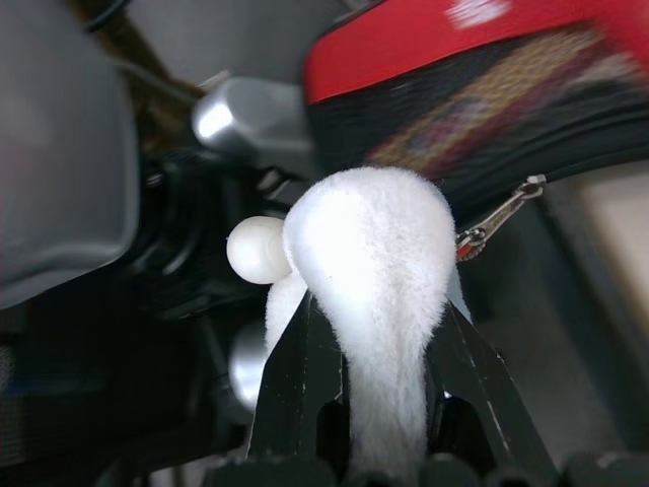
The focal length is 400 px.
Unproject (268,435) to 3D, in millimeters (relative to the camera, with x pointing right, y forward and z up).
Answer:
(-7, 58, -28)

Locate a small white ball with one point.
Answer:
(258, 250)

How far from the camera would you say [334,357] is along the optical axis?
6.5cm

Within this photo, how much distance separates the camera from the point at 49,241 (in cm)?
16.6

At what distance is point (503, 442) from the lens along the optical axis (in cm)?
5.7

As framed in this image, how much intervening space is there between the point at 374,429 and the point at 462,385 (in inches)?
0.61

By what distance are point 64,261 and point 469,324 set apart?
0.17 metres

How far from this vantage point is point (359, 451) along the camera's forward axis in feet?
0.21

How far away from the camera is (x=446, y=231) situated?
75 mm

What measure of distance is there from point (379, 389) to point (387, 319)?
0.01m

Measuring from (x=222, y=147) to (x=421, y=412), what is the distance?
33.2 centimetres

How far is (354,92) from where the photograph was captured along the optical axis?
194 millimetres

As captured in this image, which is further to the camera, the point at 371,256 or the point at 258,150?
the point at 258,150

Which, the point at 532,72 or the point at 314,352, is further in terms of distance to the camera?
the point at 532,72

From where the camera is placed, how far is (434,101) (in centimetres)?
17.5

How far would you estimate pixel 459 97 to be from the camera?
0.557 ft

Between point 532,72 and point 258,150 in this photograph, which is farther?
point 258,150

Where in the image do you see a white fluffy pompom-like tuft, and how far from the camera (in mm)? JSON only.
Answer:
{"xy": [370, 254], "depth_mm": 69}

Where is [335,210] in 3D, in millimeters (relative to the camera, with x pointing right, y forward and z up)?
(3, 73, 6)
